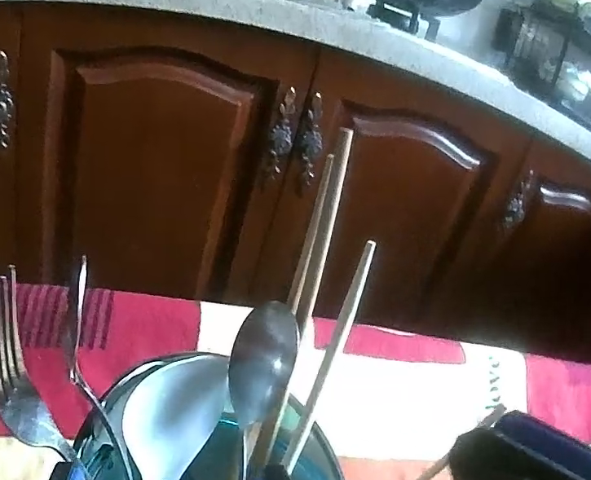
How far away from the viewer does the fork @ (15, 389) sit? [centimetres] Answer in JSON. -> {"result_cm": 13.1}
Camera-to-white ladle-shaped spoon @ (174, 406) range? [centimetres] Answer in JSON. -> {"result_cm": 19.8}
Can you tell how far point (155, 470) is from the camera? [centimetres] Answer in JSON. -> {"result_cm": 19.4}
What depth would a depth sensor at the camera report for point (117, 174)? [centimetres] Answer in JSON. -> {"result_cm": 70.7}
Point (293, 256) and point (361, 367): which one is nearer to the camera? Answer in JSON. -> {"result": "point (361, 367)"}
What's the distance from my viewpoint to point (76, 14)? [centimetres] Answer in JSON. -> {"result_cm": 57.4}
